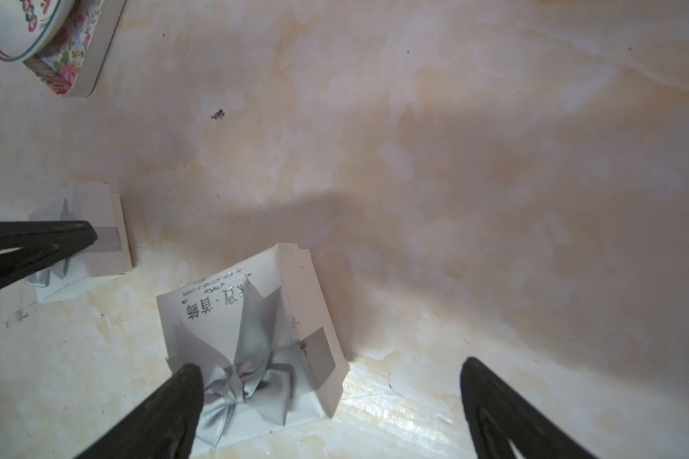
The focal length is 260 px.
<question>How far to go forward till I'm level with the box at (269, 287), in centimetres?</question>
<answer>3.5 cm</answer>
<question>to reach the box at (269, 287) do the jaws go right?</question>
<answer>no</answer>
